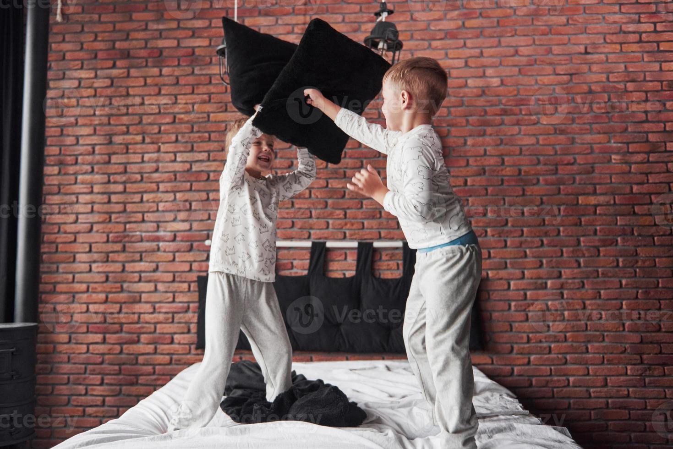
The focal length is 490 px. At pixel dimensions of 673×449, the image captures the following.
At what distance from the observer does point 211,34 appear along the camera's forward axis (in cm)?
328

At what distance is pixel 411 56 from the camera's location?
3.21 m

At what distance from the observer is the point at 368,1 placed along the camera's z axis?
3223mm

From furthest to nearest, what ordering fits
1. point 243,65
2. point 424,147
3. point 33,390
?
point 33,390 > point 243,65 > point 424,147

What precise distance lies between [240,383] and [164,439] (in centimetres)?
70

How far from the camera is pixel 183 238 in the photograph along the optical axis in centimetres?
318

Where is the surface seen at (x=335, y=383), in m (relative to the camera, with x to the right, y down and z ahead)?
(0.00, 0.80, 2.49)

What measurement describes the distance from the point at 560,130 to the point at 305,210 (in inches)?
67.1

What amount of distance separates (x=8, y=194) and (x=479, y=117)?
2.95m

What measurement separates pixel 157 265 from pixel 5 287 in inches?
33.4

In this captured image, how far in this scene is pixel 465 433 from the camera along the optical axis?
4.69 ft

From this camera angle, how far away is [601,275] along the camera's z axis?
3.04 metres

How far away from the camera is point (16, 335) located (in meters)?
2.49

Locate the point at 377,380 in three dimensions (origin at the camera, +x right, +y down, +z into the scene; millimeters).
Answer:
(208, 800, 2516)

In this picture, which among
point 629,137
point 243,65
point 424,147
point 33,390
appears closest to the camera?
point 424,147

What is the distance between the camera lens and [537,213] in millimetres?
3082

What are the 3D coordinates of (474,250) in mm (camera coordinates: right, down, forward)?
(429, 81, 1531)

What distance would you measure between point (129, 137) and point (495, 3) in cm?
256

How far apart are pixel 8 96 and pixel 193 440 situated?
103 inches

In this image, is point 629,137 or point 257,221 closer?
point 257,221

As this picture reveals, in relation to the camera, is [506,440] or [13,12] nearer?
[506,440]

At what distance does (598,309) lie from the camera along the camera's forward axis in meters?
3.02

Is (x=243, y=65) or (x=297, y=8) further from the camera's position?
(x=297, y=8)
